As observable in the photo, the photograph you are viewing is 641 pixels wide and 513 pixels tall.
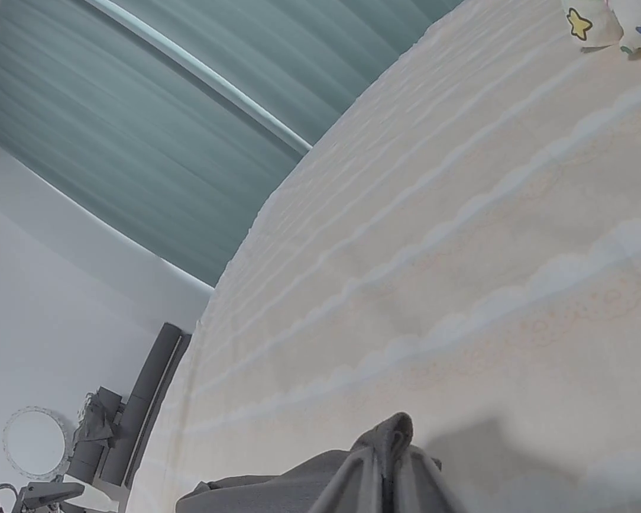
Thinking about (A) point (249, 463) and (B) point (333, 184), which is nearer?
(A) point (249, 463)

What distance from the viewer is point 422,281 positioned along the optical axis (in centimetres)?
17.1

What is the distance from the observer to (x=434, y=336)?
0.138 meters

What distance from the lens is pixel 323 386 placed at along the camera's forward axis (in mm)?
197

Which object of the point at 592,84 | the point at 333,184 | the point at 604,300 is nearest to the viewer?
the point at 604,300

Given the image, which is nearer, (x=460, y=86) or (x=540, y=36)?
(x=540, y=36)

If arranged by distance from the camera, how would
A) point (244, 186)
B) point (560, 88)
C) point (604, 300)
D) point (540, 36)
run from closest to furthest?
1. point (604, 300)
2. point (560, 88)
3. point (540, 36)
4. point (244, 186)

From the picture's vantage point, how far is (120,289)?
222.7 cm

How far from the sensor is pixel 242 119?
1.586 metres

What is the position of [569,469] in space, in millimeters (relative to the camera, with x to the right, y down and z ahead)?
(71, 62, 57)

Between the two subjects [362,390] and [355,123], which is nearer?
[362,390]

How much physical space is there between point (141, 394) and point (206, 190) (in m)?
1.419

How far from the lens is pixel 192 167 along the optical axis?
1846mm

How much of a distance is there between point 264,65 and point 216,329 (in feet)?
4.180

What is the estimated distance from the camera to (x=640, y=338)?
59 millimetres

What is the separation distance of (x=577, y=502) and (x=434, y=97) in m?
0.413

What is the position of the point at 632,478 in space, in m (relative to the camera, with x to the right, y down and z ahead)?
(0.080, 0.058, 0.041)

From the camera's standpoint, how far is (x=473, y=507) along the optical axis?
0.077m

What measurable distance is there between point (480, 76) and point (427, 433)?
341 mm

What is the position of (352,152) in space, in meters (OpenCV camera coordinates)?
(0.054, -0.185, 0.538)

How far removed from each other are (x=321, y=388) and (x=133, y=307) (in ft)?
8.258

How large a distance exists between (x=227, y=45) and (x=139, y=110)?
68.8 cm

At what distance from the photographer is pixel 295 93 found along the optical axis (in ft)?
4.747
